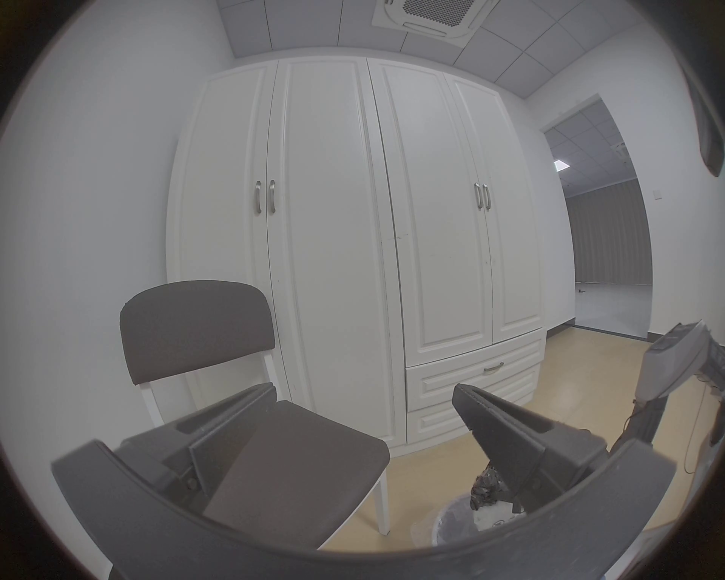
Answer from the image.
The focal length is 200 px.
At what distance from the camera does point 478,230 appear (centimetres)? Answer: Around 66.7 cm.
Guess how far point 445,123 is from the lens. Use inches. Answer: 24.5 in, roughly.
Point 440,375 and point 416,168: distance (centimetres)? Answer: Estimated: 75.8 cm.
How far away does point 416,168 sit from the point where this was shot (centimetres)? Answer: That's 61.4 cm.
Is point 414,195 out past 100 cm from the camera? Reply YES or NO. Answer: NO
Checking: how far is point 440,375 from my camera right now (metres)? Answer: 0.660 m.
